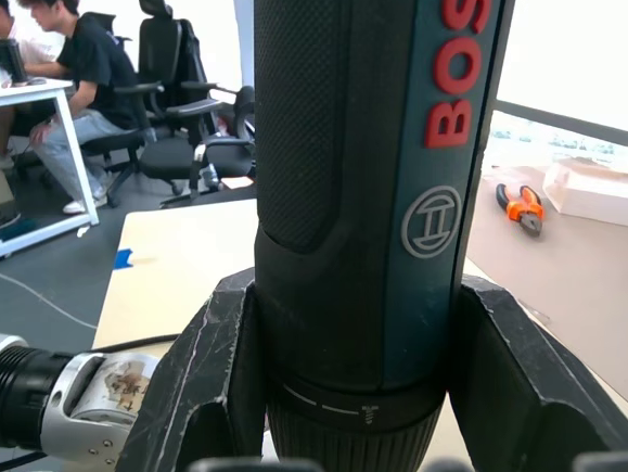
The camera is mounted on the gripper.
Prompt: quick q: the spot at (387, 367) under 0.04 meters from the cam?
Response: no

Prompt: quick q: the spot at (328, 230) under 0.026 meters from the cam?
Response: no

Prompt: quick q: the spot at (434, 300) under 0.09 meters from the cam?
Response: yes

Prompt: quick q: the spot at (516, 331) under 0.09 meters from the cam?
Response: yes

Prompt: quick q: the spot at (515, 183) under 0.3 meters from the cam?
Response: no

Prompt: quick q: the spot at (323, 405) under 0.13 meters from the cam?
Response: yes

